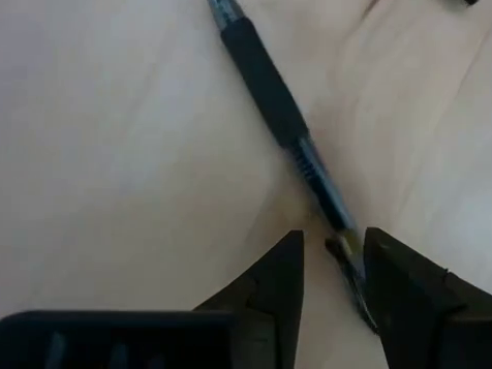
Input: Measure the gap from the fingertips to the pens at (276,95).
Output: 0.05 m
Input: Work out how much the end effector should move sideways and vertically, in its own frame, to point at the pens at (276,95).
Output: left by 0.02 m, then up by 0.05 m
